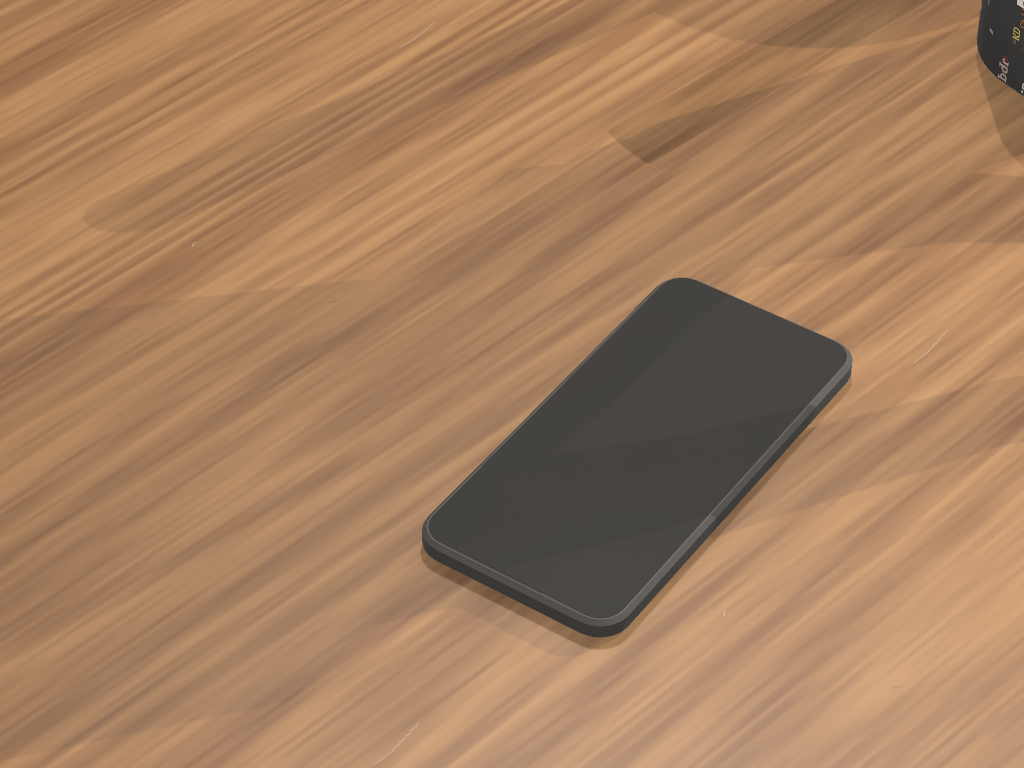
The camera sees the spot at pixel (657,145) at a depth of 114.9 centimeters.
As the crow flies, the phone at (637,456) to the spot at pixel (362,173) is 18.2 centimeters.
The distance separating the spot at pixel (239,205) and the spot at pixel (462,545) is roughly 19.5 centimeters.
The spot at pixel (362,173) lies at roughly 113.6 centimeters from the camera.
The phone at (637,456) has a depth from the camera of 101.7 centimeters.
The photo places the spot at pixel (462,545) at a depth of 98.7 centimeters.
